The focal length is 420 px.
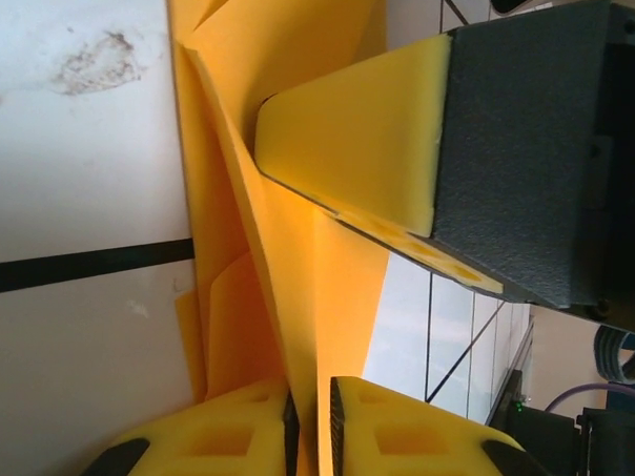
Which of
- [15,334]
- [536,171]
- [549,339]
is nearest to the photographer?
[15,334]

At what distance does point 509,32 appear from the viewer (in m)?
0.073

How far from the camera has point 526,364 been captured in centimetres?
63.3

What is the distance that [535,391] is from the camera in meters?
0.715

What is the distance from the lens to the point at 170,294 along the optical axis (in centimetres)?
7.6

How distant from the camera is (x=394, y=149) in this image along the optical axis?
0.238 ft

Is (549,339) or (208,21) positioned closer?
(208,21)

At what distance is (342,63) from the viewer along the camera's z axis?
0.381ft

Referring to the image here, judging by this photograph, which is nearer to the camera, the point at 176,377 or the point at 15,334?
the point at 15,334

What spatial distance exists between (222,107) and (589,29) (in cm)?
6.8

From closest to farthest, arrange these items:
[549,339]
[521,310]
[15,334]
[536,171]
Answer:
1. [15,334]
2. [536,171]
3. [521,310]
4. [549,339]

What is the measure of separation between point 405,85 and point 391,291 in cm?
10.5

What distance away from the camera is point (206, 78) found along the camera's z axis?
7.5 cm

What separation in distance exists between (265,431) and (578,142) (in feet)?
0.249

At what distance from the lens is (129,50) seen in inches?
2.59

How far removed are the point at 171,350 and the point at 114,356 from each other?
12 mm

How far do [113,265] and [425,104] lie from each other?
0.191 ft

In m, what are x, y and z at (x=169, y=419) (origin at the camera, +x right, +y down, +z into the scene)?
(-0.025, 0.031, 0.070)

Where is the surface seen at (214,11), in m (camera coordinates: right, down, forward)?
(-0.020, -0.043, 0.079)

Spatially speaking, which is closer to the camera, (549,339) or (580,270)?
(580,270)

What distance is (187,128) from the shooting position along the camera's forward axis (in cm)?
7.6

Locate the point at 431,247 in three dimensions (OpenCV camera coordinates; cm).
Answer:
(2.2, 0.2, 7.9)
